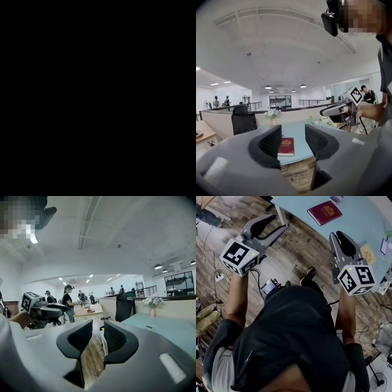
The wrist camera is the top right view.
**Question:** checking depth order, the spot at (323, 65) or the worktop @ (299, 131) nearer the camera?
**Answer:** the worktop @ (299, 131)

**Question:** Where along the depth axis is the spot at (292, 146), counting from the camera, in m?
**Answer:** 0.45 metres

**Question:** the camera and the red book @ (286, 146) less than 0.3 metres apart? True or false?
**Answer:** false

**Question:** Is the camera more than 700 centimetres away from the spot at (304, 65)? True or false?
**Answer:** false

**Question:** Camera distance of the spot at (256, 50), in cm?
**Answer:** 183 centimetres

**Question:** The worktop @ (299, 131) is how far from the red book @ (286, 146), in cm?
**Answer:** 35 centimetres

